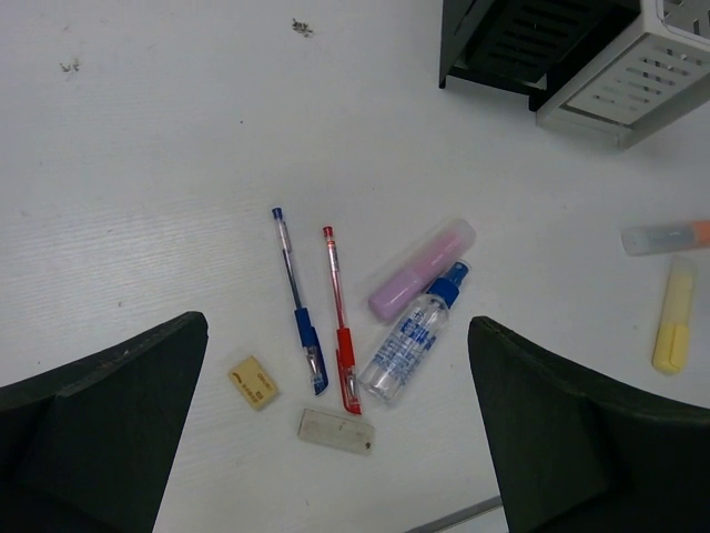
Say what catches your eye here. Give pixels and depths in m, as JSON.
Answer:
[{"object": "blue pen", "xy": [295, 298], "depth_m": 0.333}]

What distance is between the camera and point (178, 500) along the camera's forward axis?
0.287 m

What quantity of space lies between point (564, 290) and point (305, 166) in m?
0.256

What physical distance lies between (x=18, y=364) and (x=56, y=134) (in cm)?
17.1

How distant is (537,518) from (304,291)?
26.1 centimetres

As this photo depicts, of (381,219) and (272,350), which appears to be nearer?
(272,350)

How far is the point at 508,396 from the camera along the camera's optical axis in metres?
0.110

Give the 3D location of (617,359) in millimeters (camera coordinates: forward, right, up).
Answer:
(387, 241, -78)

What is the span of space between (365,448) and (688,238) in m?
0.380

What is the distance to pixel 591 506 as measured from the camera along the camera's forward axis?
73mm

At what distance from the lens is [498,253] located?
386mm

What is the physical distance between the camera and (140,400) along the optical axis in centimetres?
10.5

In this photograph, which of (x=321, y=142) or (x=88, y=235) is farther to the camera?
(x=321, y=142)

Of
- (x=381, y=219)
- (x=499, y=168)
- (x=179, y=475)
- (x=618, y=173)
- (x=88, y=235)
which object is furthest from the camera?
(x=618, y=173)

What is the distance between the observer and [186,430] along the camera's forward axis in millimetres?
298

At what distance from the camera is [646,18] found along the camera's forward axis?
314 mm

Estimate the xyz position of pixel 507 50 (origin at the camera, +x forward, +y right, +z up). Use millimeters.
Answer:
(373, 136, 194)

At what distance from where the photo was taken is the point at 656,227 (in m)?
0.431
